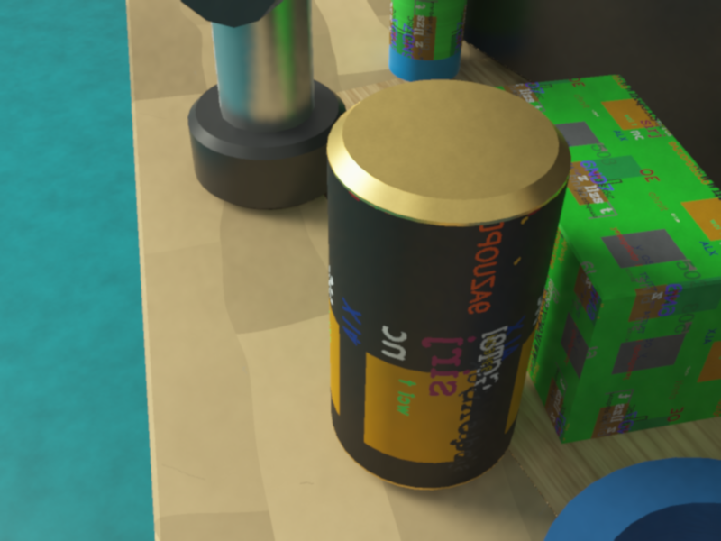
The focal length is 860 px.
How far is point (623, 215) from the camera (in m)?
0.285
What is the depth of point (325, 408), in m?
0.316
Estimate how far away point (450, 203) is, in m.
0.209
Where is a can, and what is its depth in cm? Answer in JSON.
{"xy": [437, 274], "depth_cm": 22.0}
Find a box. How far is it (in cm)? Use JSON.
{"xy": [626, 270], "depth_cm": 26.5}
